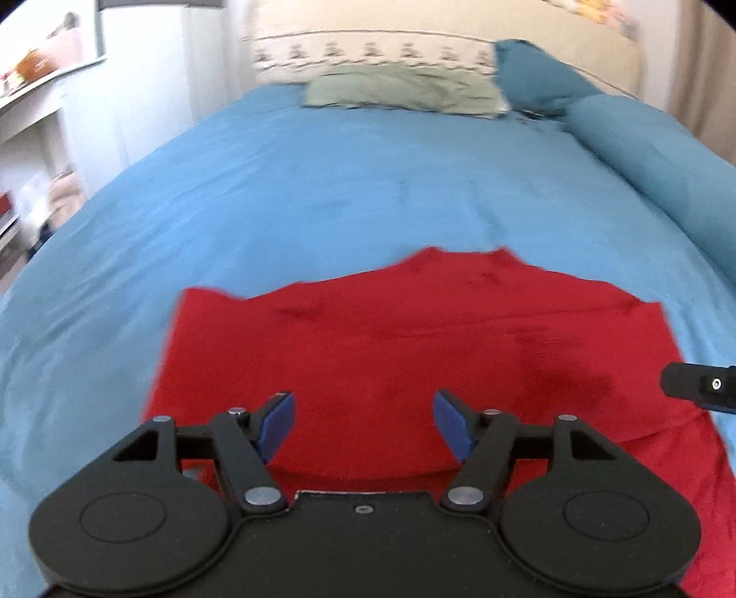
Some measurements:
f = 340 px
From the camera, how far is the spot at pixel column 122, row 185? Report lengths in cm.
46.3 cm
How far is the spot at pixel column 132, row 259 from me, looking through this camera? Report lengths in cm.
33.0 cm
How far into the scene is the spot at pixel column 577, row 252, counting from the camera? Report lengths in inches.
14.7 in
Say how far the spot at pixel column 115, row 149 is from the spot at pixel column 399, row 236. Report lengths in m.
0.821 m
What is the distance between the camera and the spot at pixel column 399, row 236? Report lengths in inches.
14.7 in
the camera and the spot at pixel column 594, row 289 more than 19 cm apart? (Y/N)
Y
